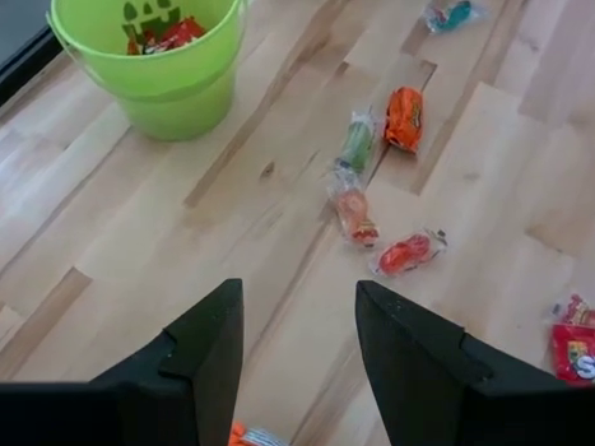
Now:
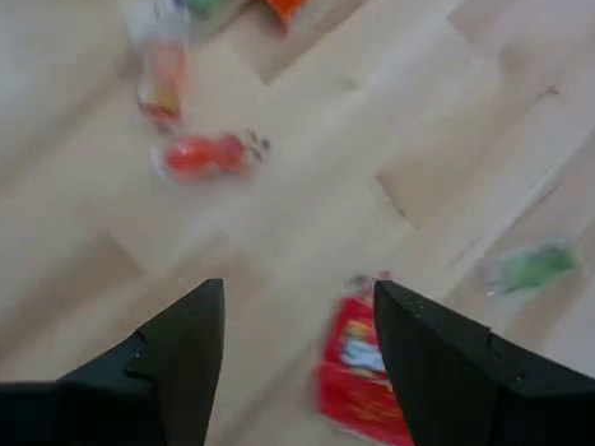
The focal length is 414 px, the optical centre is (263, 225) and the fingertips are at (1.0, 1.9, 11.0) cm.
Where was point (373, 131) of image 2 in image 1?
[507, 202]
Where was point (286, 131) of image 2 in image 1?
[446, 221]
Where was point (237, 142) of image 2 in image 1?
[424, 237]
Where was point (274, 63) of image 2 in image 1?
[417, 181]
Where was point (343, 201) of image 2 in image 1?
[512, 256]
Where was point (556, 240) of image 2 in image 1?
out of view
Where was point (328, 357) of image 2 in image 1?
[559, 375]
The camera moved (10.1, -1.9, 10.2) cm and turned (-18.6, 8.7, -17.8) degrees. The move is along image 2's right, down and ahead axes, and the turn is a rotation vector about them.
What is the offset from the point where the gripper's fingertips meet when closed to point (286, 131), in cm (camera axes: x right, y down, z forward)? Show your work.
Same point in image 1: (446, 221)
Lens distortion: small
Without the rotation = (446, 221) rotated by (18.6, -8.7, 17.8) degrees = (394, 135)
Parallax in x = 394 - 286 = 108 px
Pixels from centre = 394 - 263 = 131 px
Depth = (focal length * move right - pixels from centre * move ahead) / parallax = (414 * 10.1 - 131 * 10.2) / 108 = (4181.4 - 1336.2) / 108 = 2845.2 / 108 = 26.3 cm
Right of the camera = (x - centre x) * depth / focal length = (286 - 263) * 26.3 / 414 = 1.5 cm
Down from the camera = (y - centre y) * depth / focal length = (131 - 225) * 26.3 / 414 = -6.0 cm
From the fingertips = (right, down, depth) - fingertips = (1.5, -6.0, 26.3) - (1.0, 1.9, 11.0) = (0.5, -7.9, 15.3) cm
Is that point where the fingertips would close? no
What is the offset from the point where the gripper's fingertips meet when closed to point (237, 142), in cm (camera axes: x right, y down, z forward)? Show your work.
Same point in image 1: (424, 237)
Lens distortion: small
Without the rotation = (424, 237) rotated by (18.6, -8.7, 17.8) degrees = (368, 143)
Parallax in x = 368 - 237 = 131 px
Pixels from centre = 368 - 263 = 105 px
Depth = (focal length * move right - pixels from centre * move ahead) / parallax = (414 * 10.1 - 105 * 10.2) / 131 = (4181.4 - 1071) / 131 = 3110.4 / 131 = 23.7 cm
Right of the camera = (x - centre x) * depth / focal length = (237 - 263) * 23.7 / 414 = -1.5 cm
Down from the camera = (y - centre y) * depth / focal length = (142 - 225) * 23.7 / 414 = -4.8 cm
From the fingertips = (right, down, depth) - fingertips = (-1.5, -4.8, 23.7) - (1.0, 1.9, 11.0) = (-2.5, -6.7, 12.7) cm
Is that point where the fingertips would close? no
